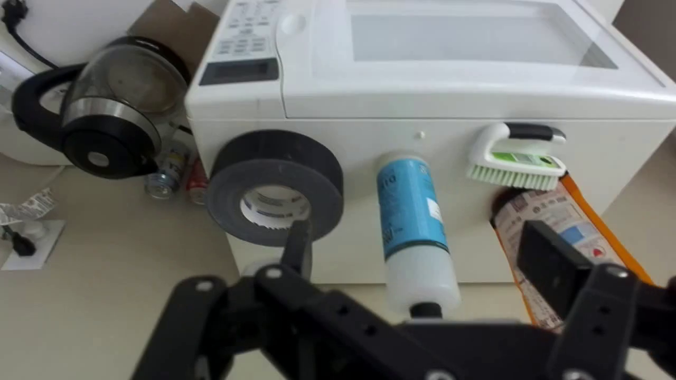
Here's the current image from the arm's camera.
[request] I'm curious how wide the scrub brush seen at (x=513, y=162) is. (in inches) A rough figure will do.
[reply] 3 in.
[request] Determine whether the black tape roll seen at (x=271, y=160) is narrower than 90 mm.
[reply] No.
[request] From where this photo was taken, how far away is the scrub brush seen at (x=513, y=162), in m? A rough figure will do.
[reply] 0.41 m.
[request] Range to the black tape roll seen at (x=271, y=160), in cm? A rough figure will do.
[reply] 38 cm.
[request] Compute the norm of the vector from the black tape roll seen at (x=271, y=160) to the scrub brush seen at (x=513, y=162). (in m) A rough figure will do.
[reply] 0.25 m.
